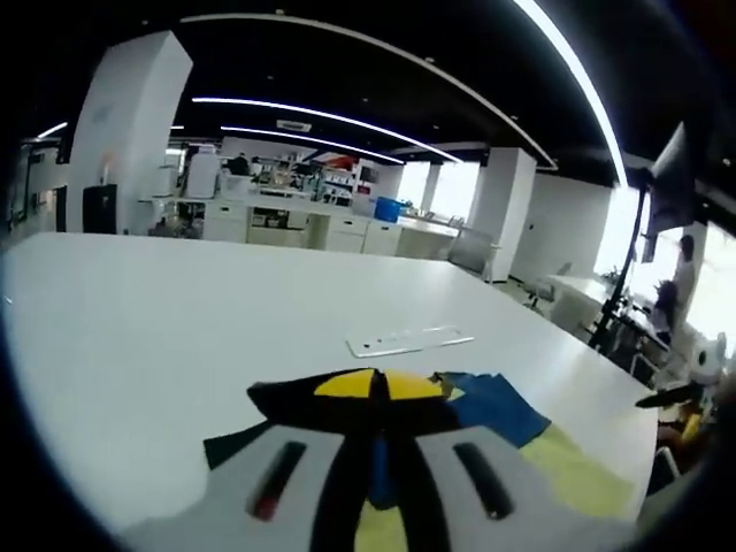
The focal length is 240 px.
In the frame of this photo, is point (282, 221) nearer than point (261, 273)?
No

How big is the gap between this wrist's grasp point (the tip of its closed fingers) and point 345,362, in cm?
26.1

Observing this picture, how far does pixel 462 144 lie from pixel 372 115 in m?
2.13

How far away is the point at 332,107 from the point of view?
3.98 m

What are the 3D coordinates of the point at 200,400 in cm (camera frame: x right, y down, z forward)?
(-21.5, 15.8, 20.5)

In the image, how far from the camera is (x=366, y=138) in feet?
18.33

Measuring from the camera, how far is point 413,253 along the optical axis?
2991 millimetres

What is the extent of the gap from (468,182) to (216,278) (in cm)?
588.4

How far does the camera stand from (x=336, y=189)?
5.50 m

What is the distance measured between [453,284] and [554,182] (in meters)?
5.04

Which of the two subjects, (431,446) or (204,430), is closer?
(431,446)

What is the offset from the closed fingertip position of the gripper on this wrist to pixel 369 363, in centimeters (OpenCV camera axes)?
(-1.0, 9.9, 24.9)

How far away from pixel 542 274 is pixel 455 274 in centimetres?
441.0

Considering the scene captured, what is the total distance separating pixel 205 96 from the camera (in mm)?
2741

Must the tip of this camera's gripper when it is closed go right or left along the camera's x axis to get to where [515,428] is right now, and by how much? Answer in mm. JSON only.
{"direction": "right", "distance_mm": 201}

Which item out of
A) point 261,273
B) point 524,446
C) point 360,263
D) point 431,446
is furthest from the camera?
point 360,263

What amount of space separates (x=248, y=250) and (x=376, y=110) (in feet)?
14.50

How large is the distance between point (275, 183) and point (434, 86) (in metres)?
3.97

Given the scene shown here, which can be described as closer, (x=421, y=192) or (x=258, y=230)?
(x=258, y=230)

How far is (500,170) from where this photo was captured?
12.839 feet

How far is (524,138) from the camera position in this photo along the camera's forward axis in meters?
3.24

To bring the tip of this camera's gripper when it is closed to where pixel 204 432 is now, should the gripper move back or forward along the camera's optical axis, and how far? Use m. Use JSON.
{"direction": "forward", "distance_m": 0.044}

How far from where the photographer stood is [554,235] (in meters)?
3.96

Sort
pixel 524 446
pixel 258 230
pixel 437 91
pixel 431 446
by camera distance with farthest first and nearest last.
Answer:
pixel 258 230
pixel 437 91
pixel 524 446
pixel 431 446

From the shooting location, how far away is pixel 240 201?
180.3 cm

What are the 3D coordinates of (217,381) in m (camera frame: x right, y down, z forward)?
(-0.211, 0.145, 0.246)

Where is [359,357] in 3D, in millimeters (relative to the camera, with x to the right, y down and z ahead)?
(-30, 142, 385)
